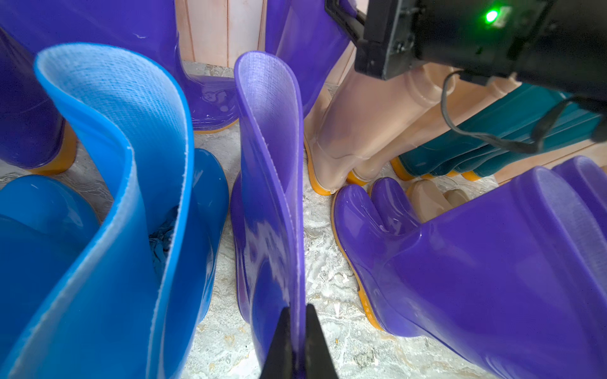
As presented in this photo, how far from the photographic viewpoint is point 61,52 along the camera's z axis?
8.9 cm

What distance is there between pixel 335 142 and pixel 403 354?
343mm

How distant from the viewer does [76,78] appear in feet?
0.320

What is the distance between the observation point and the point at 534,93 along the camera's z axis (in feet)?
0.919

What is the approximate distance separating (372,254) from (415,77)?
23.2 cm

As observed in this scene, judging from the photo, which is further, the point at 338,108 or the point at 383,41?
the point at 338,108

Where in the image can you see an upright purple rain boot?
[269, 171]

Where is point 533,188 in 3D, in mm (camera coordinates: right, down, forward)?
(176, -4, 158)

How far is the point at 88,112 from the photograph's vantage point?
0.088 m

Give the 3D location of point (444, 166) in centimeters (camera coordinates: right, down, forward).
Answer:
(30.8, -5.3, 44.7)

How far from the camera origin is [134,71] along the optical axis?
0.104m

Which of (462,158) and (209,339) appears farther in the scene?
(462,158)

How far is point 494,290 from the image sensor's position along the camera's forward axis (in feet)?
0.590

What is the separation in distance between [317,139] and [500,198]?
0.813 feet

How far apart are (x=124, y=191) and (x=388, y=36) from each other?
0.139 metres

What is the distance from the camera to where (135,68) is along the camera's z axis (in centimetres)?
10.3

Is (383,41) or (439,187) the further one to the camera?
(439,187)

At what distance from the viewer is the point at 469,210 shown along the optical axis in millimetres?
205
